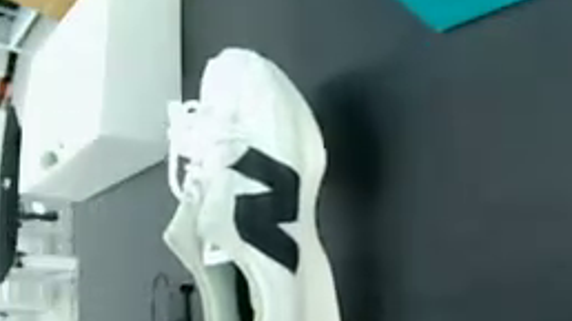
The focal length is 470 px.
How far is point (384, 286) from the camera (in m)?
0.425
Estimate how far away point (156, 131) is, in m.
0.662
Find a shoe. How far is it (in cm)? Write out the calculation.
Position in the image: (244, 145)
Edges: (176, 216), (315, 204)
Size in pixels = sqrt((315 - 176)^2 + (216 - 204)^2) = 140 px
Actual size: about 11.8 cm
Depth = focal length * actual size / size in pixels = 470 * 11.8 / 140 = 39.6 cm
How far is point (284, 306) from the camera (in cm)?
35.7
